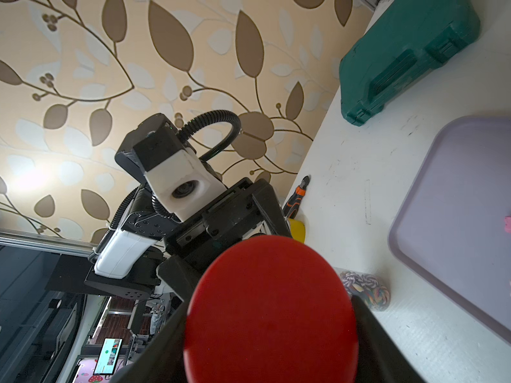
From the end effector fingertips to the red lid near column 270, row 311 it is 1.1cm.
